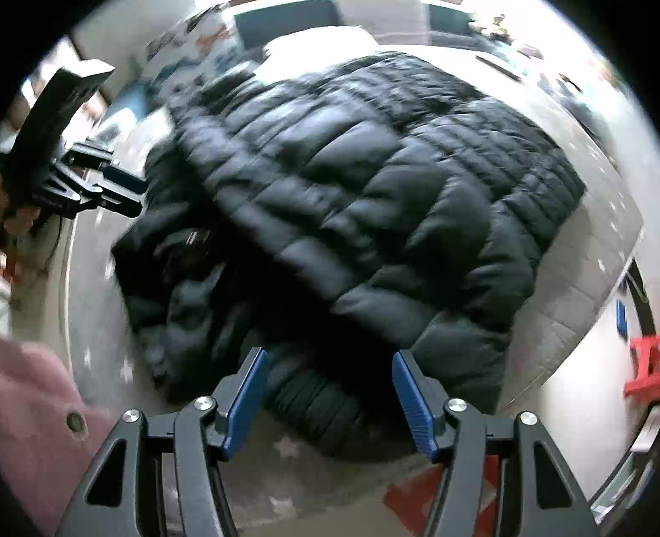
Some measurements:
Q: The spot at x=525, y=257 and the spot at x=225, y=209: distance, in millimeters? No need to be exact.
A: ~231mm.
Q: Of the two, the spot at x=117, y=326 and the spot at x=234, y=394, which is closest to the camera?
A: The spot at x=234, y=394.
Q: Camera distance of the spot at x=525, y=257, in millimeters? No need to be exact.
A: ~165mm.
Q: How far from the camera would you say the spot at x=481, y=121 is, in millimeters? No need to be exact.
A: ~276mm.
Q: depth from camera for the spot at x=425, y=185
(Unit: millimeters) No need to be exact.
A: ~163mm.
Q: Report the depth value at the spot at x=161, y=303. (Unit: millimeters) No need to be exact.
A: ~185mm.
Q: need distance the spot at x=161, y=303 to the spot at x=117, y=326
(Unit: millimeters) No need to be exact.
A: ~101mm.
